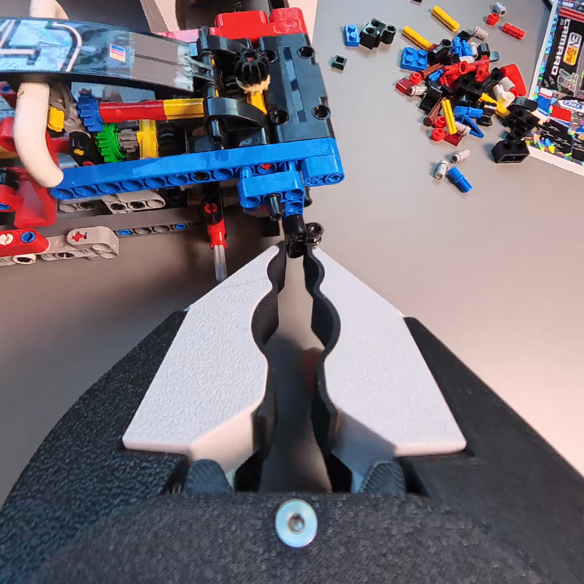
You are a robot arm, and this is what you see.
Operator: What's the camera's distance to point (x=24, y=400)? I need it in m.
Robot: 0.139 m
Operator: How far is point (x=374, y=288) from me, looking through this camera? I need it in m.
Robot: 0.167 m
Operator: does point (x=142, y=154) sit closer to the lens than point (x=550, y=33) does
Robot: Yes
Operator: What's the as-the-crow-flies distance from point (x=117, y=142) to point (x=24, y=400)? I need it in m.
Robot: 0.107 m
Operator: I'm wondering how far point (x=374, y=288) is from point (x=142, y=154). I need it in m.
Robot: 0.115 m
Operator: what's the real distance point (x=137, y=24) to point (x=550, y=33)
I need it in m.
Robot: 0.277 m
Operator: Guess how far point (x=319, y=465) is from the lens. I need it in m.
Robot: 0.140 m
